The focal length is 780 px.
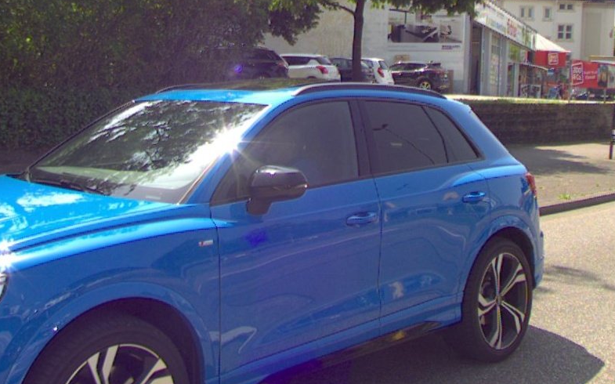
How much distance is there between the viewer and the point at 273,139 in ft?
11.6

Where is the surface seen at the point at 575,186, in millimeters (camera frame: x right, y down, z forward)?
(4097, -109, 12632)

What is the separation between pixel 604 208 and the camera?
11.2 m

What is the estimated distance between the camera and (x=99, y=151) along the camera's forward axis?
436 cm

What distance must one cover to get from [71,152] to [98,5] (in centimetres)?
847

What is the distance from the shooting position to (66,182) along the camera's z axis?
3454mm

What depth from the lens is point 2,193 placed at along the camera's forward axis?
3.34 meters

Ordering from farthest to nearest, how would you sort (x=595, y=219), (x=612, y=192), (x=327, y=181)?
(x=612, y=192), (x=595, y=219), (x=327, y=181)

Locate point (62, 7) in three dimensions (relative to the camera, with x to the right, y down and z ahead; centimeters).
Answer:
(-401, -288, 1215)

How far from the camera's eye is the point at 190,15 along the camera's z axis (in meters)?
13.8

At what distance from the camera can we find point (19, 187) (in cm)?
341

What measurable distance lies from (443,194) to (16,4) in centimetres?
899

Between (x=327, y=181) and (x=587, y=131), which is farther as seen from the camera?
(x=587, y=131)

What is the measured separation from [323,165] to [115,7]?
947cm

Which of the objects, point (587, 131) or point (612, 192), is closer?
point (612, 192)

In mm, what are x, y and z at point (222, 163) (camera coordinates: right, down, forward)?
(-382, -123, 3433)

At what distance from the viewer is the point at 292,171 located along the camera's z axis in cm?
396

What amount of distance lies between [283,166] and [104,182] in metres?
0.93

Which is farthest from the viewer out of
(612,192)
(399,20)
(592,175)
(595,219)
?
(399,20)

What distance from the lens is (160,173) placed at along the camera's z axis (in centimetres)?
487

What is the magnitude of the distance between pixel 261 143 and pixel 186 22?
422 inches

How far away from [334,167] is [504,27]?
46.3 metres

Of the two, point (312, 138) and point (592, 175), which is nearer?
point (312, 138)
